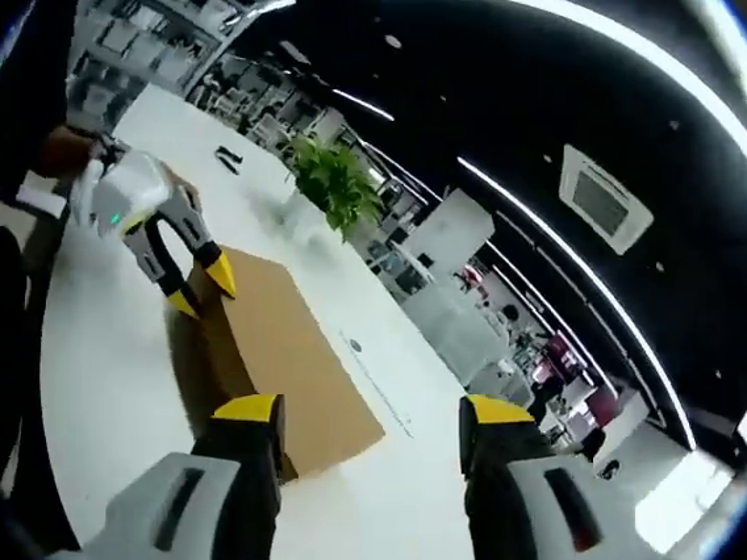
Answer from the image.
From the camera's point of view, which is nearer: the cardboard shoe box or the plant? The cardboard shoe box
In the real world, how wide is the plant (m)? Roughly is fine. 0.19 metres
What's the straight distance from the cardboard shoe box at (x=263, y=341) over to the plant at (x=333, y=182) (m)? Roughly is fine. 0.63 metres
